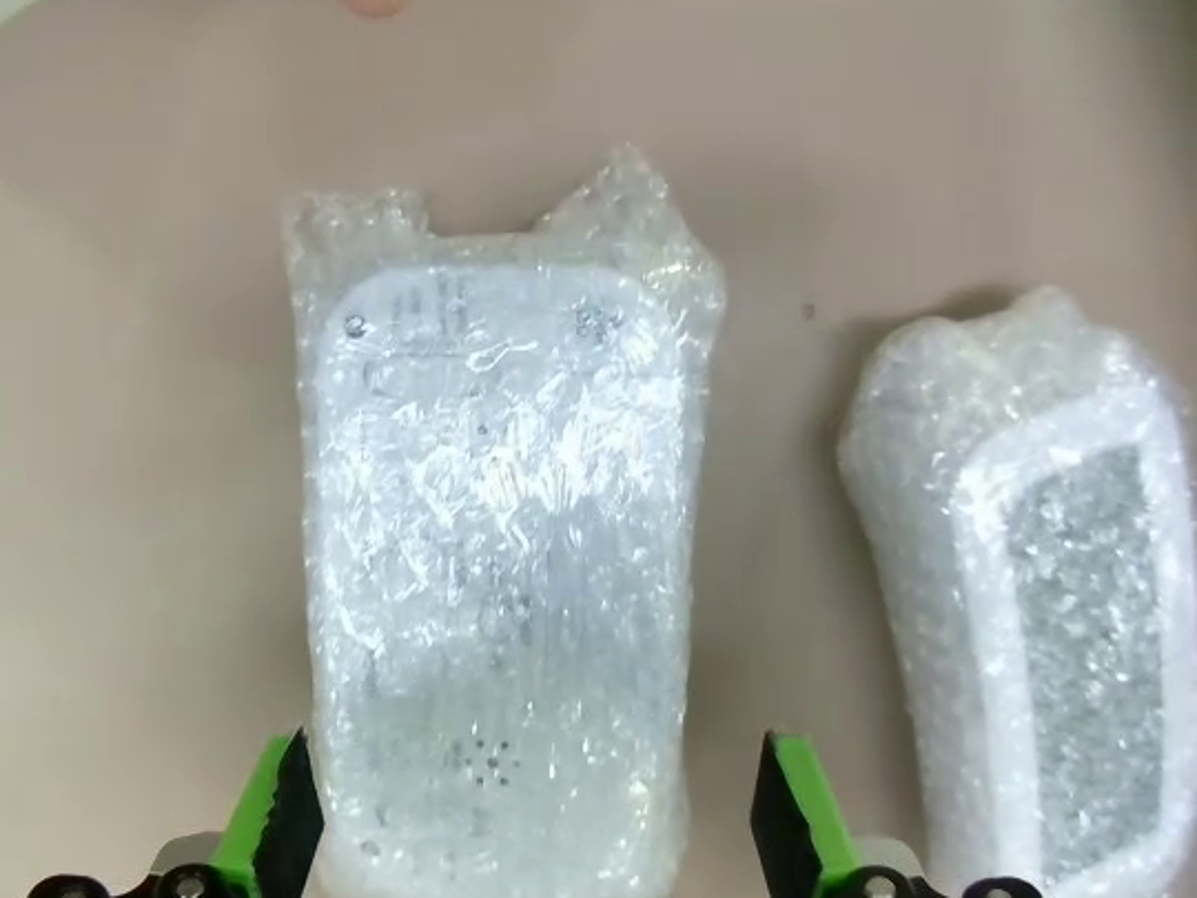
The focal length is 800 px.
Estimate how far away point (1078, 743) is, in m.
0.15
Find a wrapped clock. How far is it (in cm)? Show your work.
Location: (499, 573)
Edges: (305, 553), (693, 532)
Size in the image = √((693 − 305)² + (553 − 532)²) = 389 px
True size ≈ 7.6 cm
Depth = focal length × true size ÷ size in the image = 800 × 7.6 ÷ 389 = 15.6 cm
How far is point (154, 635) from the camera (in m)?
0.22
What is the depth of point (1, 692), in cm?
23.3
